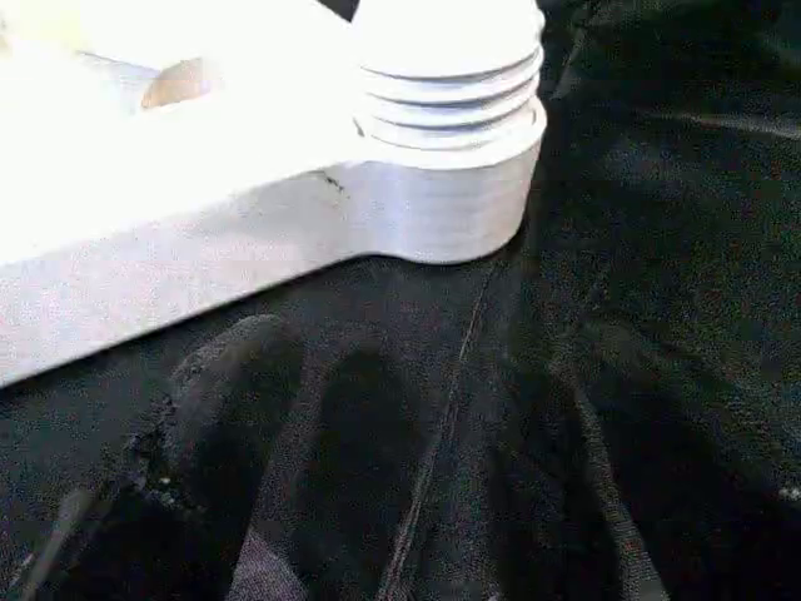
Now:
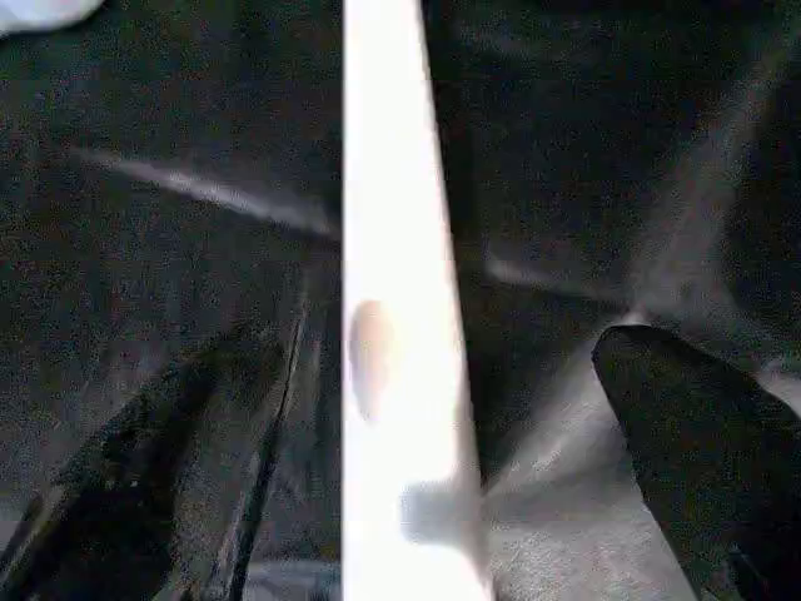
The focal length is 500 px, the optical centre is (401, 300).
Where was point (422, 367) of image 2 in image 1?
out of view
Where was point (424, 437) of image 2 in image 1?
out of view
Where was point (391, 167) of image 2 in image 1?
out of view
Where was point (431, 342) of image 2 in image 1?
out of view
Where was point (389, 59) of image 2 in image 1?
out of view
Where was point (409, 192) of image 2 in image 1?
out of view
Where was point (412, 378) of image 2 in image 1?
out of view
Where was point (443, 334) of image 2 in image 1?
out of view
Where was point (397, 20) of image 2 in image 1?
out of view
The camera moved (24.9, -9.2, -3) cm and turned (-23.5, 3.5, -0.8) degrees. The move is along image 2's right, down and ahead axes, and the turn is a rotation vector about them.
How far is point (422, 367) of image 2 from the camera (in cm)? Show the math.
Match in image 1: out of view, so can't triangulate
Depth by eye: about 12.1 cm
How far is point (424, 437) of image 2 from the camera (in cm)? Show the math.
Match in image 1: out of view, so can't triangulate
Depth by eye: about 11.4 cm
